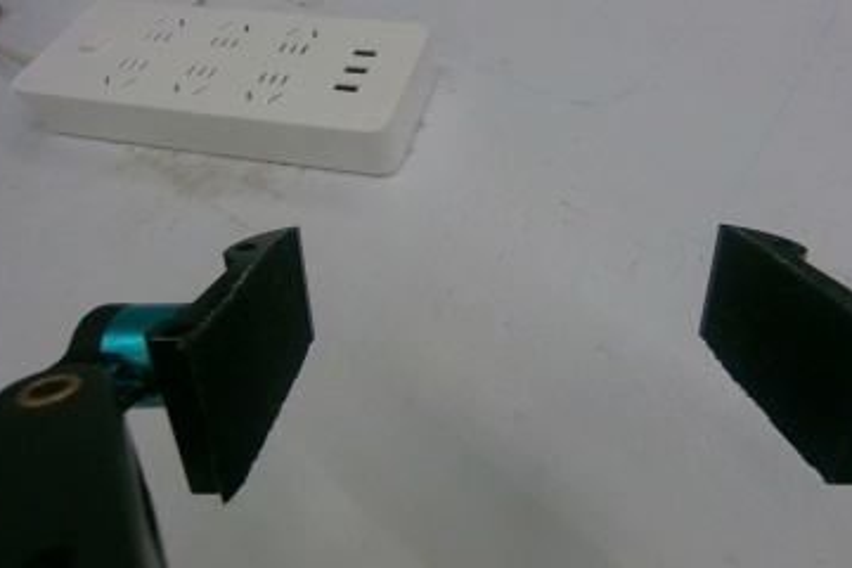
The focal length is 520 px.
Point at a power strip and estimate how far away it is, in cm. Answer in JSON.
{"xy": [261, 86], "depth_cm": 25.8}
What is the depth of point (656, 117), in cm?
27.1
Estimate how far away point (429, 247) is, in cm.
23.5
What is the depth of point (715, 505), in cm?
17.1
